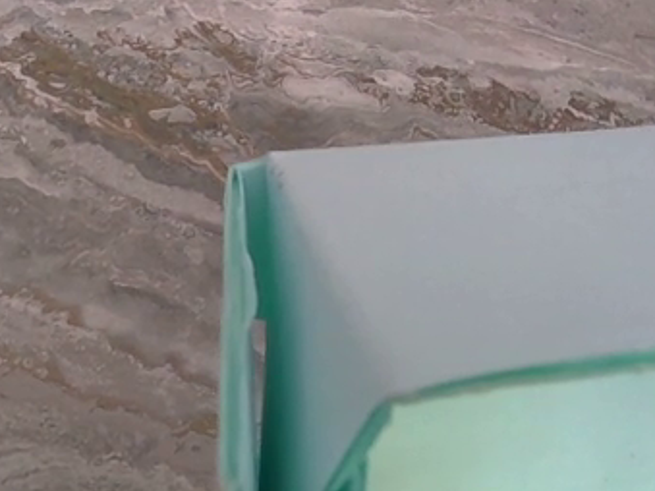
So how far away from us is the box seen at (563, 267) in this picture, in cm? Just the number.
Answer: 7.8
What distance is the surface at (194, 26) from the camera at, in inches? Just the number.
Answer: 11.6
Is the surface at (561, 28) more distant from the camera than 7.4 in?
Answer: Yes.
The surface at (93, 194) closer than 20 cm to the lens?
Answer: No.
